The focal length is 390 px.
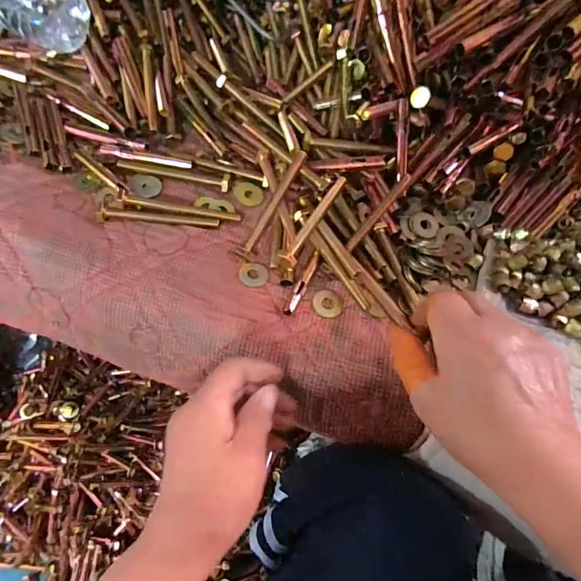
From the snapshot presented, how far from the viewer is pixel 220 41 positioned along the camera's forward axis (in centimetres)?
45.6

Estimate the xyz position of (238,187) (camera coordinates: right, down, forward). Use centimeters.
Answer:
(-5.0, -9.6, 38.0)

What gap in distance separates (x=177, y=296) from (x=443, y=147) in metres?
0.27

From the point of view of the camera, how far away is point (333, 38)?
397mm

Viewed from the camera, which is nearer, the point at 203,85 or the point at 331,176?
the point at 331,176

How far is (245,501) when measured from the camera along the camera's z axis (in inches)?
8.42

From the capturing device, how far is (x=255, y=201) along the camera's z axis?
1.234 ft

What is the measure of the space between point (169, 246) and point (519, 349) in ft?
0.88

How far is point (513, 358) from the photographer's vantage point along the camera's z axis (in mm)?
208

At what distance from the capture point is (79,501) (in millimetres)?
584

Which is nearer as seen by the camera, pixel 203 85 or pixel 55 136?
pixel 55 136

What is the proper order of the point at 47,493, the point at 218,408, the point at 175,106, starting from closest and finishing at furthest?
the point at 218,408 < the point at 175,106 < the point at 47,493

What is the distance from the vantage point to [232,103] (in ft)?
1.35

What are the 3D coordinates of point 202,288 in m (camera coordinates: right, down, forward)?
(-0.073, 0.000, 0.324)

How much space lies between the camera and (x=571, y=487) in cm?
18.6

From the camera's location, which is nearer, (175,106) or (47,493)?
(175,106)

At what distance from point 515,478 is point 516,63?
0.32 metres

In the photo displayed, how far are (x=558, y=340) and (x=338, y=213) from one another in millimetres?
204

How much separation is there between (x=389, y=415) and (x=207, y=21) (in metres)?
0.47

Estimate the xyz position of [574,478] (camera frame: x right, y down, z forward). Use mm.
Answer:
(134, 89, 187)

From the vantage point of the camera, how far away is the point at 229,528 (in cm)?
20.6

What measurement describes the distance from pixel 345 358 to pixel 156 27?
1.315 ft

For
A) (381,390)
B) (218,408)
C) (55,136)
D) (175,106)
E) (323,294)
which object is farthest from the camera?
(175,106)
